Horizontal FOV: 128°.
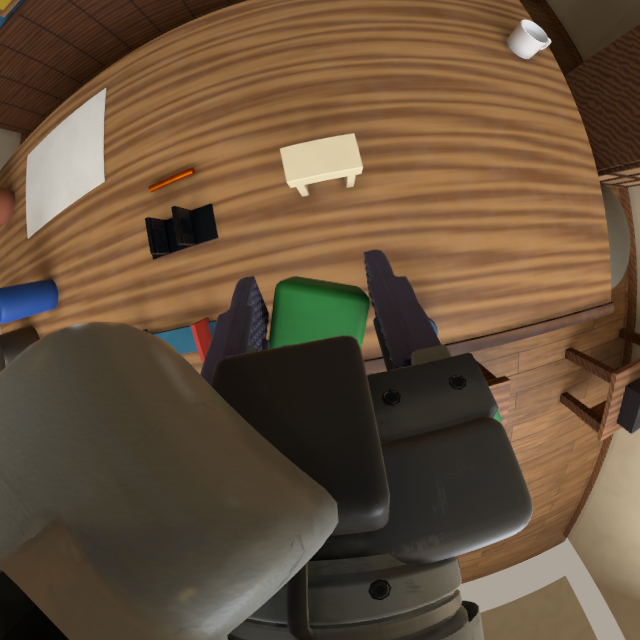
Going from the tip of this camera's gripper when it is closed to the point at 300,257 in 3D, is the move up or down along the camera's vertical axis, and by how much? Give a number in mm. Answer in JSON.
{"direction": "up", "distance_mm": 105}

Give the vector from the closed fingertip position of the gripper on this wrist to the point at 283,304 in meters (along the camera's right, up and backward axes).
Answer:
(-0.015, -0.012, 0.013)

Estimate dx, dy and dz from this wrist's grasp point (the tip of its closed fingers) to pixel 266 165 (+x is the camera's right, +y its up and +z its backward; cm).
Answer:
(-10.6, 29.8, -36.6)

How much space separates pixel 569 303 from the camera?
1.746 ft

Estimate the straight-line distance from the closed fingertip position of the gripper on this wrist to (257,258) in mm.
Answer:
442

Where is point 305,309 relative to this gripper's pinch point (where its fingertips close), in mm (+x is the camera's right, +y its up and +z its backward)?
(-4, -15, 14)

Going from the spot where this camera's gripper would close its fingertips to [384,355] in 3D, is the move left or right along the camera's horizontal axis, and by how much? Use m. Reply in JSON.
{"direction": "right", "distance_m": 0.032}

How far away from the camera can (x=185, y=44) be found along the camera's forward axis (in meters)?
0.447

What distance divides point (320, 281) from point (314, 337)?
42 mm

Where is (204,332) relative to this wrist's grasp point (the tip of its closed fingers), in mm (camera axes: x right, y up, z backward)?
(-239, -46, -411)

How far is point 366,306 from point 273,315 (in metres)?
0.048

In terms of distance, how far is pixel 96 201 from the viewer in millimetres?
558

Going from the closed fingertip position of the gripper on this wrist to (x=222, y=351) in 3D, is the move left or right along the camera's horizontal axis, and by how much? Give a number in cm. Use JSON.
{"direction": "left", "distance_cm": 3.5}

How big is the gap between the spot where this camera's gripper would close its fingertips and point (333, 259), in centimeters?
41.4

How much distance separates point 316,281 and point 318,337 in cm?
3.8

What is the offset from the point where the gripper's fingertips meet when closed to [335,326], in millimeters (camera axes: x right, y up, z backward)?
(12, -23, 13)

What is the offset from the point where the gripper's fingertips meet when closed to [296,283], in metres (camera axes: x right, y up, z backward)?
(-0.008, -0.001, 0.013)

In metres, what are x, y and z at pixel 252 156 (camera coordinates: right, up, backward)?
(-0.141, 0.342, -0.520)

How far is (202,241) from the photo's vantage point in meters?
0.562

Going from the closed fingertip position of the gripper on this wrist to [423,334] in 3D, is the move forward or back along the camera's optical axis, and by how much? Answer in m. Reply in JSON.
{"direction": "back", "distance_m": 0.064}
